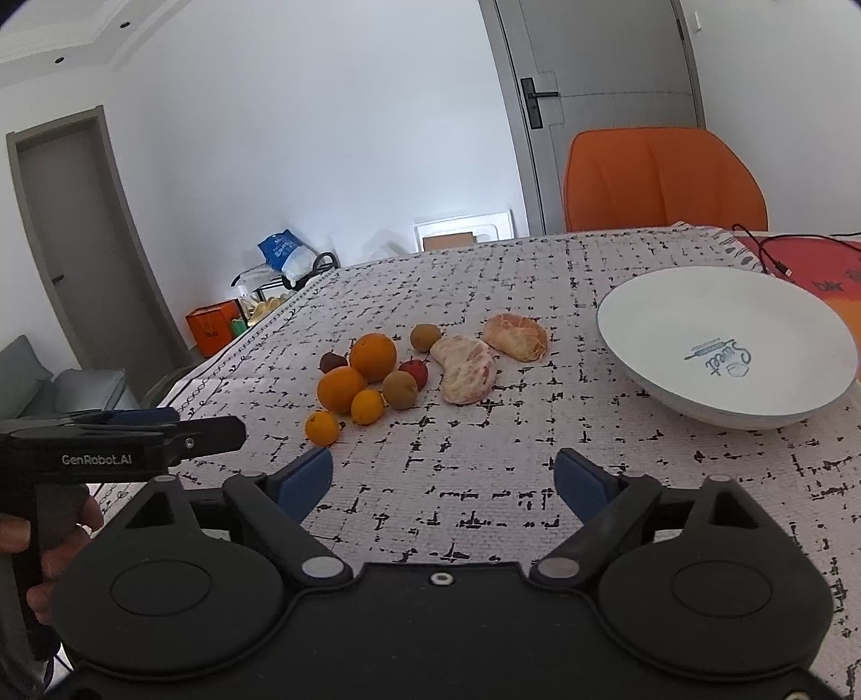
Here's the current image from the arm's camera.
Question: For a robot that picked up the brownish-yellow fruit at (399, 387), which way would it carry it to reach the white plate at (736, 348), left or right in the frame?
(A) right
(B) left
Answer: (A) right

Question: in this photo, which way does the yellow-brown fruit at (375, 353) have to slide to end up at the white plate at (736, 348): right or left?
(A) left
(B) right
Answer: (B) right

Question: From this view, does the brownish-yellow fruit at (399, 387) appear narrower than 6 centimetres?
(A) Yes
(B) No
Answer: (A) Yes

